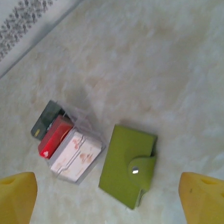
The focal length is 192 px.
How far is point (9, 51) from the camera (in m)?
0.701
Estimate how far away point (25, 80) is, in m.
0.634
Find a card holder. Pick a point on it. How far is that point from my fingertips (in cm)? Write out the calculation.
Where the fingertips would meet: pixel (108, 181), depth ≈ 9.3 cm
Card holder: pixel (126, 165), depth ≈ 27.8 cm
Forward = object depth − fingertip depth = 27.8 − 9.3 = 18.5 cm
Right of the fingertips ≈ 2.7 cm
Down from the fingertips ≈ 4.7 cm
Distance = √(forward² + right² + down²) = √(18.5² + 2.7² + 4.7²) = 19.3 cm
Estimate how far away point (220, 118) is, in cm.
22.5
